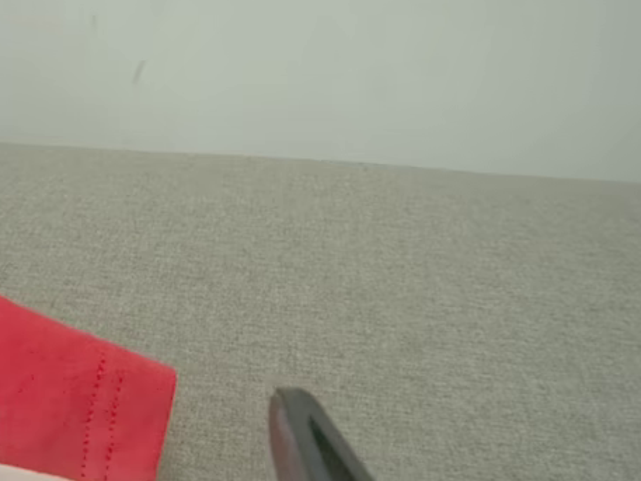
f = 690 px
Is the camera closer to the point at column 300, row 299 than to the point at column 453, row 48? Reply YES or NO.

YES

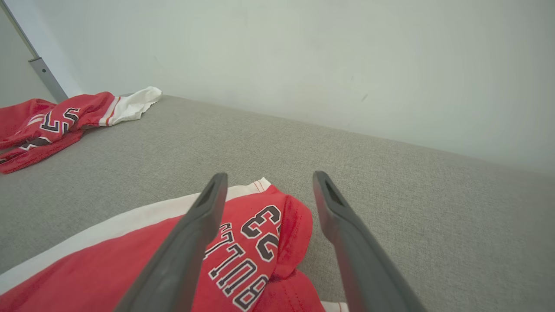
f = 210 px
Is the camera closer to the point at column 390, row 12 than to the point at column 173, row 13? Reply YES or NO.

YES

